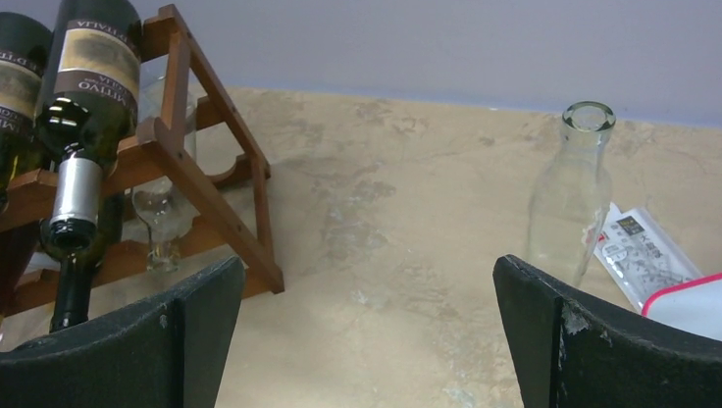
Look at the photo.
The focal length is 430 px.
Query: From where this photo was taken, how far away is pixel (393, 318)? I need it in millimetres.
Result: 476 millimetres
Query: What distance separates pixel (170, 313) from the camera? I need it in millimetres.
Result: 97 millimetres
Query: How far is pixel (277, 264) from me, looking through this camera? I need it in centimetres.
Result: 56.2 centimetres
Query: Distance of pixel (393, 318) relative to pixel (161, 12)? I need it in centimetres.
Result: 41.9 centimetres
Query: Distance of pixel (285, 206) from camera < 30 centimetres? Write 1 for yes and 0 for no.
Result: 0
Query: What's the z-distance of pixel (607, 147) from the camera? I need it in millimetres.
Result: 550 millimetres
